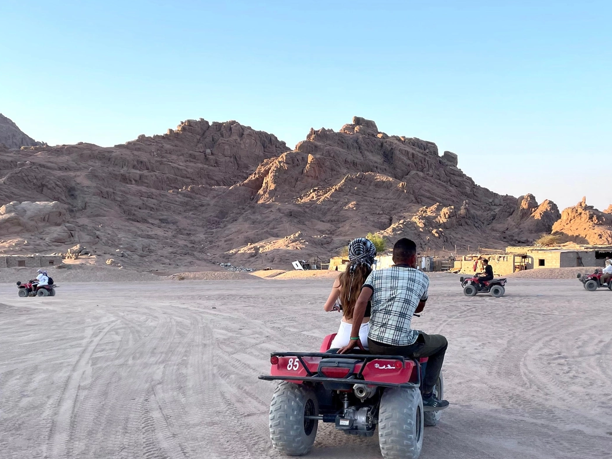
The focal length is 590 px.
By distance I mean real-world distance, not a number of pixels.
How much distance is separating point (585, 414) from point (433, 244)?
235 ft

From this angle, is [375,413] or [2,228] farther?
[2,228]

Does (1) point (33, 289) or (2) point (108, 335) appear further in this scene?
(1) point (33, 289)

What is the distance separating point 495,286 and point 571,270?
19.9m

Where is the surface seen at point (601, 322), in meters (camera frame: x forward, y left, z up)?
(14.95, -7.55, -2.39)

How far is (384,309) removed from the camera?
541 centimetres

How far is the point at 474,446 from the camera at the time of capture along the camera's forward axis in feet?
18.4

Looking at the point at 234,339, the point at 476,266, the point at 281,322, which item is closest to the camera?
the point at 234,339

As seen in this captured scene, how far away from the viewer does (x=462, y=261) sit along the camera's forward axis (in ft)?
162

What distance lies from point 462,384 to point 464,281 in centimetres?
1739

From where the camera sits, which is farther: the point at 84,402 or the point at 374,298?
the point at 84,402

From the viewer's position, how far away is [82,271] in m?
44.5

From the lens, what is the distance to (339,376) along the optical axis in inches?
201

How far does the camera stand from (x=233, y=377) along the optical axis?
29.1ft

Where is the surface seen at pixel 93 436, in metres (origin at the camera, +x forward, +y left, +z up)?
(6.03, 2.16, -2.11)

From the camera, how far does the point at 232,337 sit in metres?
13.3

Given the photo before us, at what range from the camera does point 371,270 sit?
5.77 meters

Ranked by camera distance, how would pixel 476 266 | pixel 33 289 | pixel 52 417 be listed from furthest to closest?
pixel 476 266, pixel 33 289, pixel 52 417

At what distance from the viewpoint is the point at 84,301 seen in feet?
82.0

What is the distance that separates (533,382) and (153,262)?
5865 centimetres

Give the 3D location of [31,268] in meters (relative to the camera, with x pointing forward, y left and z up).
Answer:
(45.54, 21.10, -3.00)

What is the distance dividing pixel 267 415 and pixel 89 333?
8818mm

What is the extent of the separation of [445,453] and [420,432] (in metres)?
0.45
